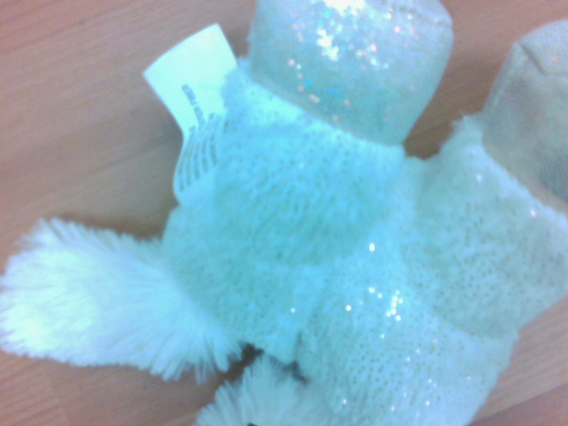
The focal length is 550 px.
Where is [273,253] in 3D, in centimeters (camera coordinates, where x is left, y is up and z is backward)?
(0.2, -0.9, -12.6)

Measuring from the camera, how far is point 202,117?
5.48 inches

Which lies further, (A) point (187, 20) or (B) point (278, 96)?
(A) point (187, 20)

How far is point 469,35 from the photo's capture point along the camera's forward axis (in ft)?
0.54

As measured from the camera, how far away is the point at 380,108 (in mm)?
113

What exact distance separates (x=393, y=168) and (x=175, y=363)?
0.08 metres

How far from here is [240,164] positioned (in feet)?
0.39

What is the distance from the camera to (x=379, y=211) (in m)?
0.12

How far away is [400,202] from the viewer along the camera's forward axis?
0.13 m

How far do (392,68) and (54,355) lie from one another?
117 mm

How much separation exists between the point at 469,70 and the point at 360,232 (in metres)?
0.07

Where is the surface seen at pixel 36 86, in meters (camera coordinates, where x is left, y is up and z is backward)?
(0.070, 0.036, -0.159)

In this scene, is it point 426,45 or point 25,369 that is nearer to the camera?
point 426,45

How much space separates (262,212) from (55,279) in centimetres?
6.8

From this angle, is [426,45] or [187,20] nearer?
[426,45]

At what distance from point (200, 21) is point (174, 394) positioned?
0.354 feet

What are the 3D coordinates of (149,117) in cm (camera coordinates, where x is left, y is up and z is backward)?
(3.9, 2.8, -16.1)

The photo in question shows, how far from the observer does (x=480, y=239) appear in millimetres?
121

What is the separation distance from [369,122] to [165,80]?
0.182 ft

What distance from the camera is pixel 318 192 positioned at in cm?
11.8

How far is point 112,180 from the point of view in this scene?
0.16 meters
